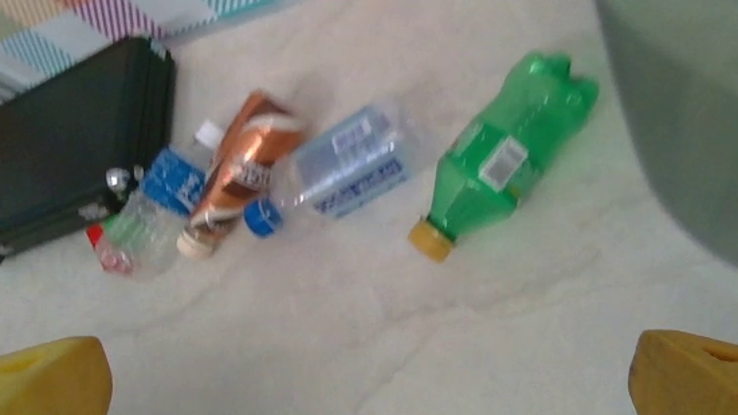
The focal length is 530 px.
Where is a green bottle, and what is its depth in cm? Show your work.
Position in the image: (507, 157)
Endpoints: (423, 253), (569, 69)
Size in the image = sqrt((569 - 423)**2 + (253 - 69)**2) = 235 px
Real size ~ 15.5 cm
Depth = focal length * real size / size in the image = 530 * 15.5 / 235 = 35.0 cm
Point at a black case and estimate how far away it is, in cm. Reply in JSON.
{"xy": [58, 151], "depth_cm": 57.0}
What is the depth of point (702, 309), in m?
0.301
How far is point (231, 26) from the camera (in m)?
0.646
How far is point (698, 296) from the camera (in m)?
0.305
